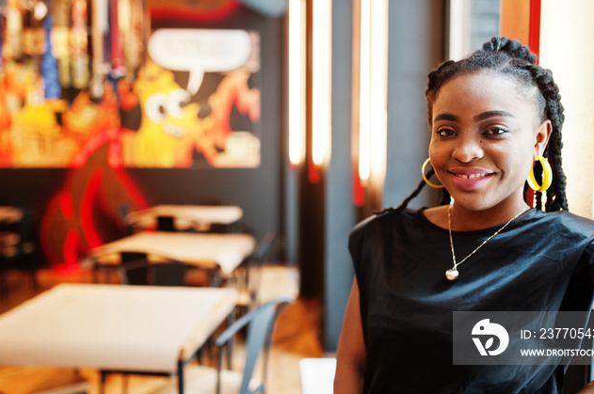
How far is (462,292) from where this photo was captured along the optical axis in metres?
0.90

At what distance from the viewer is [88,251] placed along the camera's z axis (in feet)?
19.6

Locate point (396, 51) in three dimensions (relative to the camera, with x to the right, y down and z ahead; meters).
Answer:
(0.44, -0.64, 2.24)

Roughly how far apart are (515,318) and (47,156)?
598cm

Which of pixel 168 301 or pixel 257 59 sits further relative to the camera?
pixel 257 59

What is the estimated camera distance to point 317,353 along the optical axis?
341 centimetres

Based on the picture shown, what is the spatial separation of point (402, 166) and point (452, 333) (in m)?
1.48

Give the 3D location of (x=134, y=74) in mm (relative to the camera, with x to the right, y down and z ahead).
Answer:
(-1597, -1201, 5059)

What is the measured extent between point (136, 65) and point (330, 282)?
3.15m

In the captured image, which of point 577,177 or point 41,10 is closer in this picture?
point 577,177

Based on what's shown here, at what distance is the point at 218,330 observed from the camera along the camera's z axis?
12.2ft

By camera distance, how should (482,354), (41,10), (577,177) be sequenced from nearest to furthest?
(482,354)
(577,177)
(41,10)

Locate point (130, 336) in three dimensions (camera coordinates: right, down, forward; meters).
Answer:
(-0.55, 0.46, 1.70)

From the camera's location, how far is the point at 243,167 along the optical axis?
6.04 m

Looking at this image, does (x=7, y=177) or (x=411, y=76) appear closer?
(x=411, y=76)

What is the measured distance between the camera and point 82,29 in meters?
4.65

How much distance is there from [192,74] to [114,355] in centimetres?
474

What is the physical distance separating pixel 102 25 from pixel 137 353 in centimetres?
353

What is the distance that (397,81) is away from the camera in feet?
7.37

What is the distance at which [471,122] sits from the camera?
0.89 metres

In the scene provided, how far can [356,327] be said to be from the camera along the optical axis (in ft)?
3.66

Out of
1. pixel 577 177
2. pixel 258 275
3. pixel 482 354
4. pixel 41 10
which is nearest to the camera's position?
pixel 482 354

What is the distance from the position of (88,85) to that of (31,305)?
4.27 metres
